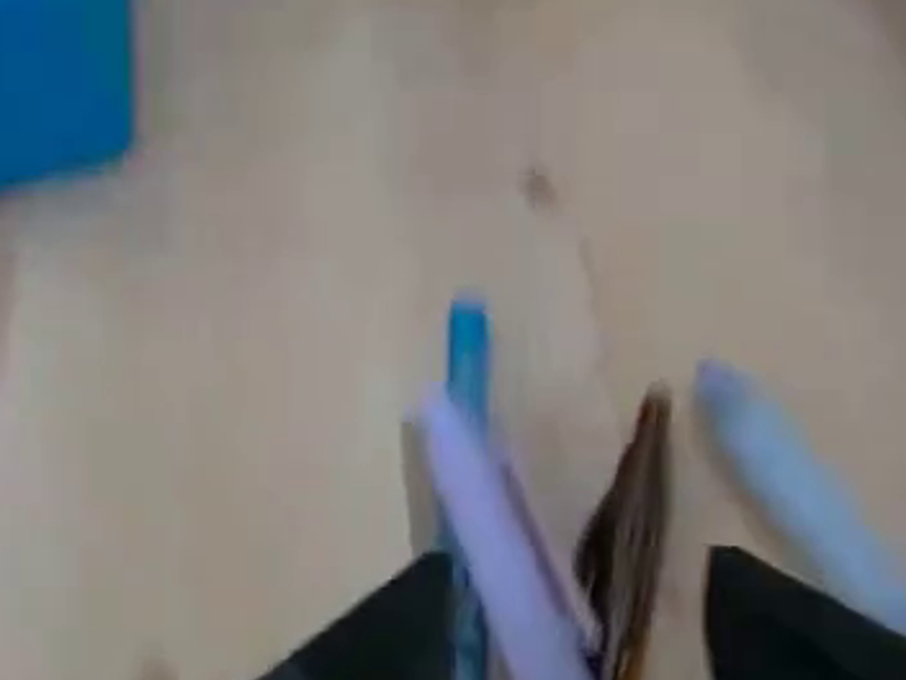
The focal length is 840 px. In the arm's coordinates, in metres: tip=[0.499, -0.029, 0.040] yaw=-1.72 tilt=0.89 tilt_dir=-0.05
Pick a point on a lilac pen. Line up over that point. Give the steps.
Lilac pen: pixel (534, 642)
Where the gripper would land: (586, 647)
Gap right in the picture ~ -0.008 m
Gap up in the picture ~ 0.001 m
Picture right, in the arm's axes = (cos(yaw), sin(yaw)) = (cos(-1.72), sin(-1.72)) = (-0.149, -0.989)
Picture up, in the arm's axes = (-sin(yaw), cos(yaw)) = (0.989, -0.149)
Move = gap right * picture right + gap up * picture up = -0.008 * (-0.149, -0.989) + 0.001 * (0.989, -0.149) = (0.002, 0.008) m
Goal = tip + move = (0.499, -0.029) + (0.002, 0.008) = (0.501, -0.021) m
Distance to move = sqrt(0.002**2 + 0.008**2) = 0.008 m
Lined up before moving (within 0.02 m)? 0.008 < 0.02, so yes
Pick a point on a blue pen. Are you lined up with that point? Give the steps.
Blue pen: pixel (462, 379)
Where the gripper would land: (586, 647)
Gap right in the picture ~ -0.023 m
Gap up in the picture ~ 0.058 m
Picture right, in the arm's axes = (cos(yaw), sin(yaw)) = (cos(-1.72), sin(-1.72)) = (-0.149, -0.989)
Picture up, in the arm's axes = (-sin(yaw), cos(yaw)) = (0.989, -0.149)
Move = gap right * picture right + gap up * picture up = -0.023 * (-0.149, -0.989) + 0.058 * (0.989, -0.149) = (0.061, 0.014) m
Goal = tip + move = (0.499, -0.029) + (0.061, 0.014) = (0.560, -0.015) m
Distance to move = sqrt(0.061**2 + 0.014**2) = 0.063 m
Lined up (within 0.02 m)? 0.063 >= 0.02, so no
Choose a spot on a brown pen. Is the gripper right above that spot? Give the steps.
Brown pen: pixel (629, 526)
Where the gripper would land: (586, 647)
Gap right in the picture ~ 0.008 m
Gap up in the picture ~ 0.025 m
Picture right, in the arm's axes = (cos(yaw), sin(yaw)) = (cos(-1.72), sin(-1.72)) = (-0.149, -0.989)
Picture up, in the arm's axes = (-sin(yaw), cos(yaw)) = (0.989, -0.149)
Move = gap right * picture right + gap up * picture up = 0.008 * (-0.149, -0.989) + 0.025 * (0.989, -0.149) = (0.024, -0.012) m
Goal = tip + move = (0.499, -0.029) + (0.024, -0.012) = (0.523, -0.041) m
Distance to move = sqrt(0.024**2 + (-0.012)**2) = 0.027 m
Lined up (within 0.02 m)? 0.027 >= 0.02, so no
